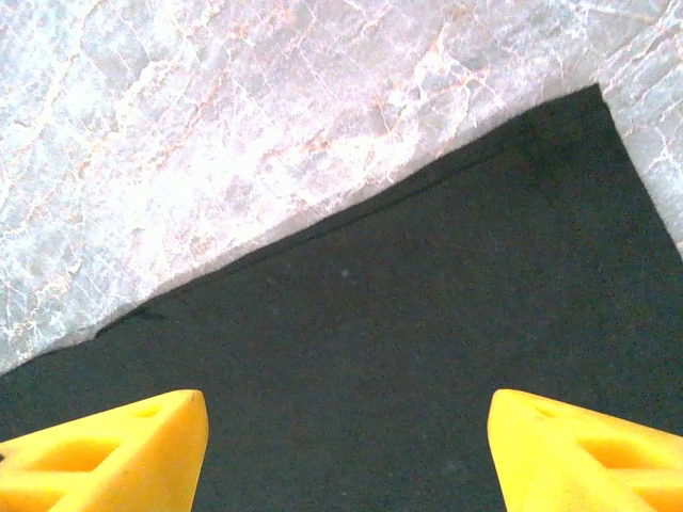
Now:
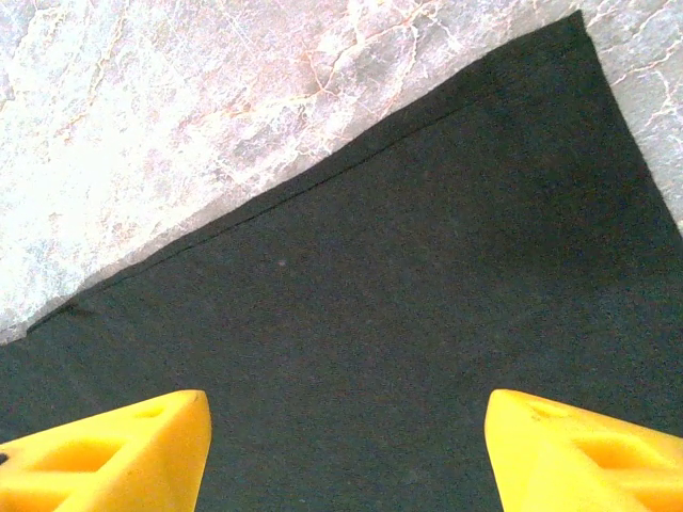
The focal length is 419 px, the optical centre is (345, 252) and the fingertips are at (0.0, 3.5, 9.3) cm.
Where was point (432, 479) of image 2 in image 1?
[467, 470]
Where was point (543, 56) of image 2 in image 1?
[569, 114]
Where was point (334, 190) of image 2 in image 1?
[396, 212]
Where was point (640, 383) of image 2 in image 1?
[652, 381]
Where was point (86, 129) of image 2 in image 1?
[179, 157]
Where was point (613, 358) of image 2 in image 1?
[627, 358]
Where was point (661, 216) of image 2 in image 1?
[663, 238]
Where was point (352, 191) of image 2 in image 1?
[412, 213]
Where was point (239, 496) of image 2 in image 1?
[285, 491]
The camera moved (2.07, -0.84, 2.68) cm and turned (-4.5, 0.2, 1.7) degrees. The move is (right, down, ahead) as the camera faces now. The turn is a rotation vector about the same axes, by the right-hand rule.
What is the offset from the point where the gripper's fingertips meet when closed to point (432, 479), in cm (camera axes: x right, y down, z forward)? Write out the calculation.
Same point in image 1: (467, 470)
Lens distortion: small
Without the rotation = (467, 470) rotated by (4.5, -0.2, -1.7) degrees = (467, 426)
Disparity in y = 426 - 479 = -53 px
Pixels from centre = 426 - 252 = 174 px
Depth = (focal length * move down - pixels from centre * move ahead) / disparity = (419 * (-0.84) - 174 * 2.68) / (-53) = (-351.96 - 466.32) / (-53) = -818.28 / (-53) = 15.4 cm
Right of the camera = (x - centre x) * depth / focal length = (432 - 345) * 15.4 / 419 = 3.2 cm
Down from the camera = (y - centre y) * depth / focal length = (479 - 252) * 15.4 / 419 = 8.3 cm
From the fingertips = (right, down, depth) - fingertips = (3.2, 8.3, 15.4) - (0.0, 3.5, 9.3) = (3.2, 4.8, 6.1) cm
Between the fingers? no
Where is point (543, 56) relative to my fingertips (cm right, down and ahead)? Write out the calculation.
Same point in image 1: (569, 114)
Lens distortion: small
Without the rotation = (569, 114) rotated by (4.5, -0.2, -1.7) degrees = (569, 70)
Disparity in x = 569 - 543 = 26 px
Pixels from centre = 569 - 345 = 224 px
Depth = (focal length * move right - pixels from centre * move ahead) / disparity = (419 * 2.07 - 224 * 2.68) / 26 = (867.33 - 600.32) / 26 = 267.01 / 26 = 10.3 cm
Right of the camera = (x - centre x) * depth / focal length = (543 - 345) * 10.3 / 419 = 4.9 cm
Down from the camera = (y - centre y) * depth / focal length = (56 - 252) * 10.3 / 419 = -4.8 cm
From the fingertips = (right, down, depth) - fingertips = (4.9, -4.8, 10.3) - (0.0, 3.5, 9.3) = (4.9, -8.3, 1.0) cm
Between the fingers? no
